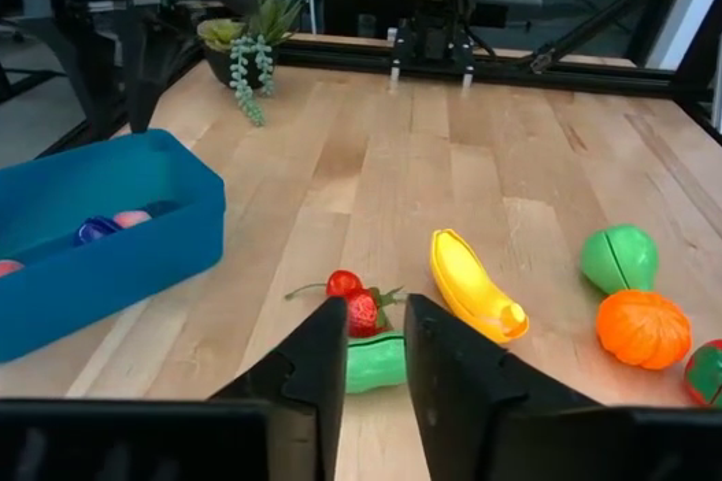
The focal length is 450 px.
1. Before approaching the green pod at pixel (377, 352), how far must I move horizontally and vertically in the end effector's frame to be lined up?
Right 1.2cm, then down 9.0cm.
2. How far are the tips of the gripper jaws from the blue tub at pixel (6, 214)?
About 34.9cm.
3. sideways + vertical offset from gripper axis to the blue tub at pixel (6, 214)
Left 26.4cm, then down 4.2cm.
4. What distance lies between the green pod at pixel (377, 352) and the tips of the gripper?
About 14.7cm.
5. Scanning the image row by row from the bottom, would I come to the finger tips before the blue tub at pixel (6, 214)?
Yes.
